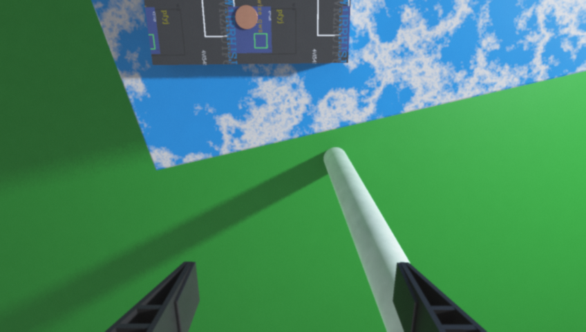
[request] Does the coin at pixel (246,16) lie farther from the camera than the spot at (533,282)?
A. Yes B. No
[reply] B
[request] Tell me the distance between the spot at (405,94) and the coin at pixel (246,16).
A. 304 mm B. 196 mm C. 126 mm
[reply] B
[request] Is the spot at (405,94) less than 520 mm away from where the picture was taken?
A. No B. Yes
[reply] B
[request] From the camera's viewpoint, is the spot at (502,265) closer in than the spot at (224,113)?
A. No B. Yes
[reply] A
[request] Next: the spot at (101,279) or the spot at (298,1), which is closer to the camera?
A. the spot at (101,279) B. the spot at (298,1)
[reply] B
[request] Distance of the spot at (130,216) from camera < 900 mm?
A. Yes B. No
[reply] B
